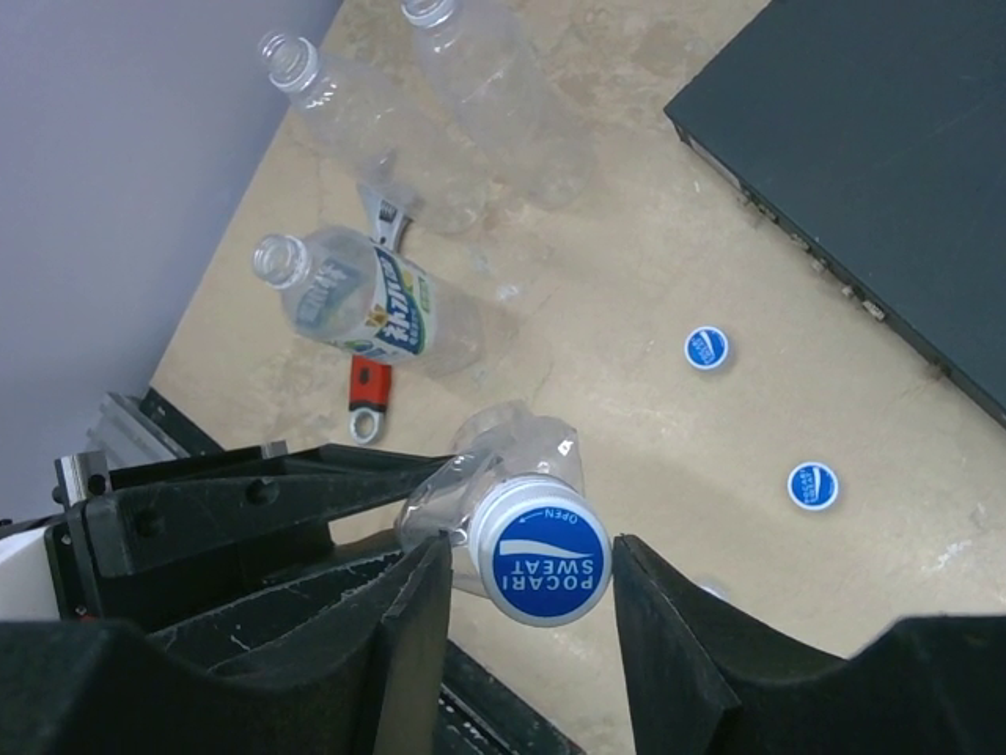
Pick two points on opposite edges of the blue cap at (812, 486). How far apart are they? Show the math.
True size ~ 2.9 cm
Edge pixels: (788, 486), (838, 486)
Size in pixels = 838 - 788 = 50 px
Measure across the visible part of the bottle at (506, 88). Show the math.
True size ~ 6.1 cm
Edge pixels: (456, 120), (537, 69)
Size in pixels = sqrt((537 - 456)**2 + (120 - 69)**2) = 96 px
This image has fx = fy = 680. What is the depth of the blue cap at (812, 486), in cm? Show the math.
Distance from the camera = focal length * true size / size in pixels = 680 * 2.9 / 50 = 39.4 cm
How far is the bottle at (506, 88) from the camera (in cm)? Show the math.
Distance from the camera = focal length * true size / size in pixels = 680 * 6.1 / 96 = 43.2 cm
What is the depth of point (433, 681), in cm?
11.8
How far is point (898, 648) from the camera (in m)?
0.039
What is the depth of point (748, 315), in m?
0.458
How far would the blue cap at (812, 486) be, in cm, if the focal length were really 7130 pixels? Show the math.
Distance from the camera = focal length * true size / size in pixels = 7130 * 2.9 / 50 = 413.5 cm
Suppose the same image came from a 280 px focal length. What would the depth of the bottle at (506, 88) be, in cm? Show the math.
Distance from the camera = focal length * true size / size in pixels = 280 * 6.1 / 96 = 17.8 cm
